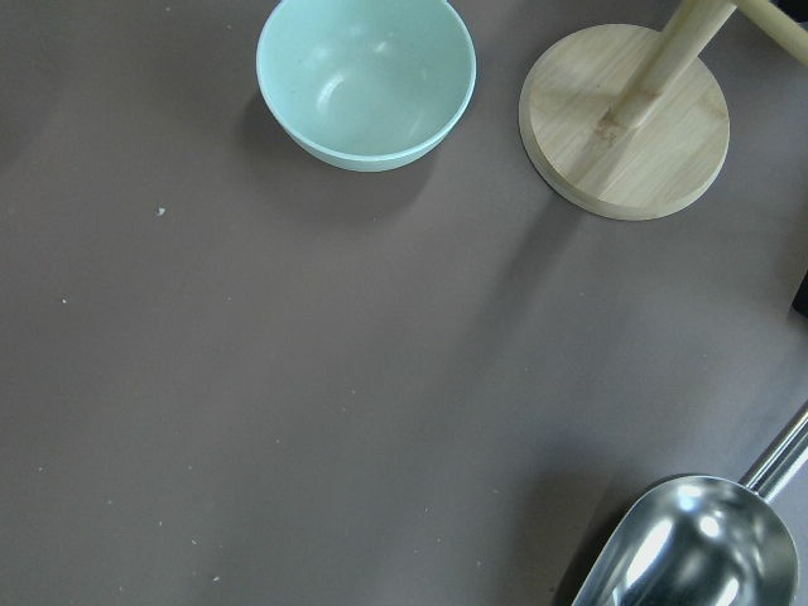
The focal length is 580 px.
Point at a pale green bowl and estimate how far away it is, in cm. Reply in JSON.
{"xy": [366, 81], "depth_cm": 40.7}
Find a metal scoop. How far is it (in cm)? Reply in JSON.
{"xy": [702, 539], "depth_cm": 33.4}
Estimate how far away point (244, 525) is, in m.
0.342
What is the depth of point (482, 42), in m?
0.431
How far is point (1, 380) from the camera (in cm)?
35.4
